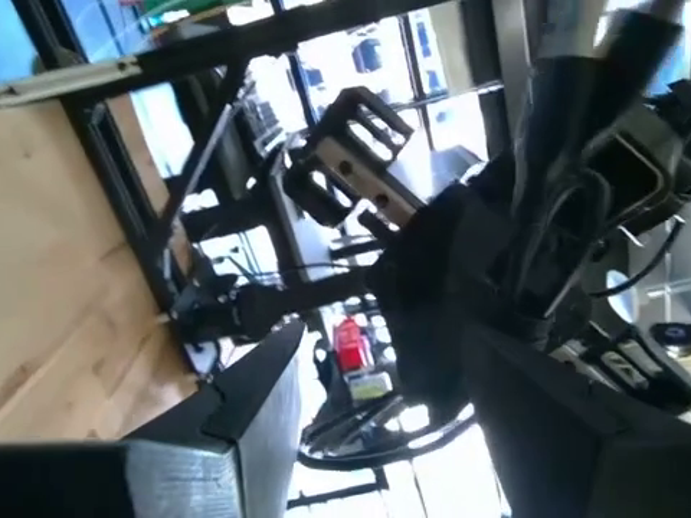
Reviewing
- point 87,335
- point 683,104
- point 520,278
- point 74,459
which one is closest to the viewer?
point 74,459

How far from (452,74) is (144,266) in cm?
305.0

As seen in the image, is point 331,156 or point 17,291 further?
point 17,291

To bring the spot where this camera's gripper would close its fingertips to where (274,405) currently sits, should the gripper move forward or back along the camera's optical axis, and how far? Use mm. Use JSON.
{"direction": "back", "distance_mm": 35}

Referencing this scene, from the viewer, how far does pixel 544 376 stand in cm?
7.6

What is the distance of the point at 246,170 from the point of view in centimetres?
106.4

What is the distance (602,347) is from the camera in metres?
0.194

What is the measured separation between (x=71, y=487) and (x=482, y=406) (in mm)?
77

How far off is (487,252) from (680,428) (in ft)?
0.393

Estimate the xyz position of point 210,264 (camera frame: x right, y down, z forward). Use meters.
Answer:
(-0.243, 0.009, 0.842)

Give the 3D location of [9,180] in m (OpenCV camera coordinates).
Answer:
(-0.329, -0.077, 0.454)

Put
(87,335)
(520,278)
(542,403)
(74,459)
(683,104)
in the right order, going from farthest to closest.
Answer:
(87,335), (683,104), (520,278), (542,403), (74,459)

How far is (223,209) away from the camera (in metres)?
1.019

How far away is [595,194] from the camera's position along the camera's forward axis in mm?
172

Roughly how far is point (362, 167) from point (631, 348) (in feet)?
0.439

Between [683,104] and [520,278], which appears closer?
[520,278]

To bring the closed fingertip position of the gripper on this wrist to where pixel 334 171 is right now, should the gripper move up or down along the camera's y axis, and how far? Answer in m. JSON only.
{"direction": "up", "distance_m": 0.055}

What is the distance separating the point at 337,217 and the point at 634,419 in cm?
15.9

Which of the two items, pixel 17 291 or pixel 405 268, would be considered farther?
pixel 17 291

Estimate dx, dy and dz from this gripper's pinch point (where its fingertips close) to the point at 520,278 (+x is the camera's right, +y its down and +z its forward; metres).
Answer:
(0.052, -0.011, 0.060)

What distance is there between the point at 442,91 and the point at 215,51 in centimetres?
295.8

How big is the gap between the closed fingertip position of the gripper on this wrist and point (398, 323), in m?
0.074

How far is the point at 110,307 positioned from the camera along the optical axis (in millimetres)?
563

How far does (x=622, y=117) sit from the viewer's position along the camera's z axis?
16.6 cm

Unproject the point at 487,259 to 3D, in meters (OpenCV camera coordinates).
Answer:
(0.054, 0.000, 0.177)

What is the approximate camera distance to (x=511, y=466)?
3.25 inches

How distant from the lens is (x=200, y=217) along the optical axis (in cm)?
101.2
